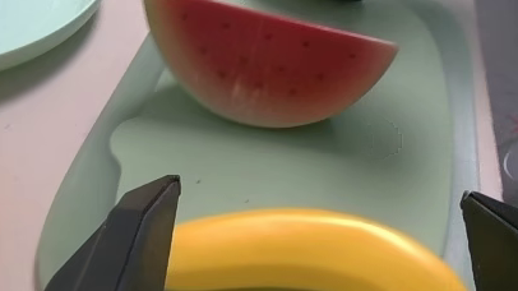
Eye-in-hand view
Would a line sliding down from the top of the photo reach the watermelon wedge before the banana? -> yes
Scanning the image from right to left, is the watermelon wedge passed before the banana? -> no
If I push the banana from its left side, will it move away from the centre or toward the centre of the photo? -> away from the centre
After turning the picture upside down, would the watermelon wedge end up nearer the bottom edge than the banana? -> yes
